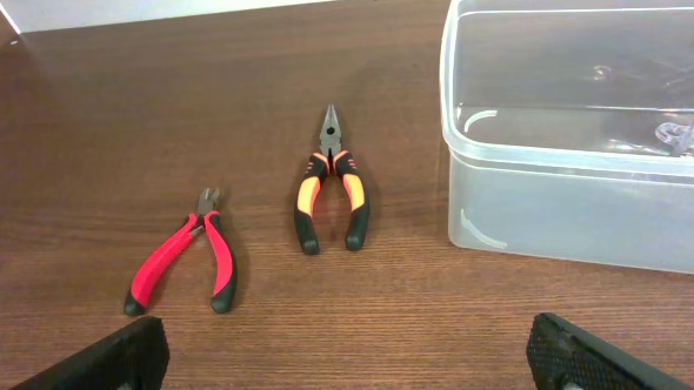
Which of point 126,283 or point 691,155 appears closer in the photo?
point 126,283

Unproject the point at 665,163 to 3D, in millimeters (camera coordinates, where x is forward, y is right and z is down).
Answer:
(170, 144, -14)

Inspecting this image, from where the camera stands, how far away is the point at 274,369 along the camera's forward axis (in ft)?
0.70

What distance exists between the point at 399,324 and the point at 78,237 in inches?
10.14

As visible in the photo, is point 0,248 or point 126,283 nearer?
point 126,283

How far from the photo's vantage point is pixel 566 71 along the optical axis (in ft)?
1.05

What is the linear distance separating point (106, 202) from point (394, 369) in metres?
0.27

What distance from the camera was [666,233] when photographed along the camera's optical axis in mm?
206

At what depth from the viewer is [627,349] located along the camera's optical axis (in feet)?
0.66

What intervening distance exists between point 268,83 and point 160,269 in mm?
240

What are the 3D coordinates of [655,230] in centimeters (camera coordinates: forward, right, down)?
(20.6, 17.0, 2.0)

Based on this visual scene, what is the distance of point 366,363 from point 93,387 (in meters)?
0.16

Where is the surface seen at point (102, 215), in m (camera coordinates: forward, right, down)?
(0.314, -0.201, 0.017)

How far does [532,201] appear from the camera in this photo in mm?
211

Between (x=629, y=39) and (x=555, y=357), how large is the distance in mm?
314

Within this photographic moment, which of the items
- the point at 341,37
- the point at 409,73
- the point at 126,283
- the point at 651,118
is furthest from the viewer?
the point at 341,37

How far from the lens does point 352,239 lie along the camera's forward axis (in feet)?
0.84

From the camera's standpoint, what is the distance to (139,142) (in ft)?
1.23

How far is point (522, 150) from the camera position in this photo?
0.604 ft

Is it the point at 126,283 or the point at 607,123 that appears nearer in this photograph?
the point at 126,283

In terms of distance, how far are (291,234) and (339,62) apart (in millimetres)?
241

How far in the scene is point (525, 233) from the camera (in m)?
0.24

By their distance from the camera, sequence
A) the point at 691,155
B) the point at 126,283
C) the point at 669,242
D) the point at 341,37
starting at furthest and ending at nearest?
the point at 341,37
the point at 691,155
the point at 126,283
the point at 669,242
